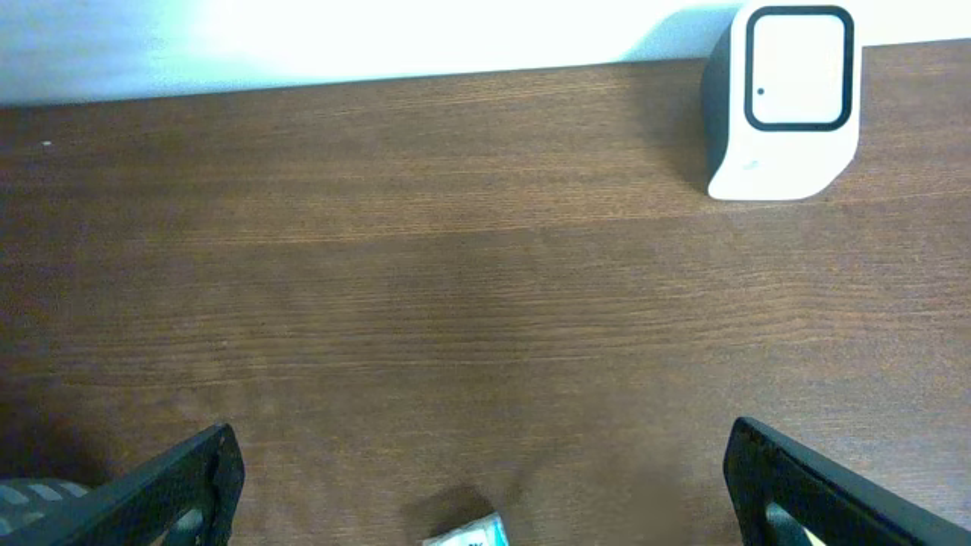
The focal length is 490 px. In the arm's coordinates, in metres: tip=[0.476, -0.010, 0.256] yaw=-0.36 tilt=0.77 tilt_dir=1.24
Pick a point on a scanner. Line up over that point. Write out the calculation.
Scanner: pixel (782, 99)
Where the gripper would land: (494, 438)
Error right in the picture ≈ 0.198 m
Error up in the picture ≈ 0.223 m
Picture right, in the arm's axes = (cos(yaw), sin(yaw)) = (cos(-0.36), sin(-0.36)) = (0.936, -0.352)
Picture up, in the arm's axes = (-sin(yaw), cos(yaw)) = (0.352, 0.936)
Move = error right × picture right + error up × picture up = 0.198 × (0.936, -0.352) + 0.223 × (0.352, 0.936) = (0.264, 0.139) m
Goal = tip + move = (0.476, -0.010) + (0.264, 0.139) = (0.740, 0.129) m
Distance to move = √(0.264² + 0.139²) = 0.298 m
Lined up already (within 0.02 m)? 0.298 ≥ 0.02, so no
